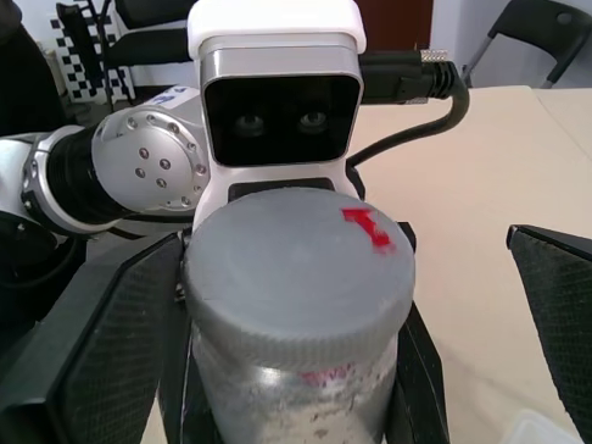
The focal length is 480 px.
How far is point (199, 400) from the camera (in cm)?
9.7
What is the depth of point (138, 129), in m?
0.23
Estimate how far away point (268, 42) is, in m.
0.11
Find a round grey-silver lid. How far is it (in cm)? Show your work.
Location: (299, 275)
Edges: (186, 278), (414, 278)
Size in pixels = 414 - 186 = 228 px
True size ~ 4.1 cm
Depth = focal length * true size / size in pixels = 480 * 4.1 / 228 = 8.6 cm
